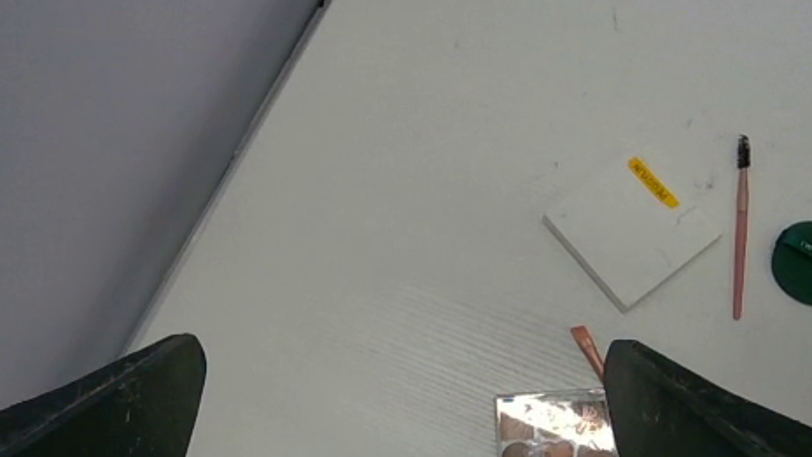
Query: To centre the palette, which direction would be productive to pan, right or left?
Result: right
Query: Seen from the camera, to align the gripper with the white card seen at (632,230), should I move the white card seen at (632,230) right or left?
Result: left
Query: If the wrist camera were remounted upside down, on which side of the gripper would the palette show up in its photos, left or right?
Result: left
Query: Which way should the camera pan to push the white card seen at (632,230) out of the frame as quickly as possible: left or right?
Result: left
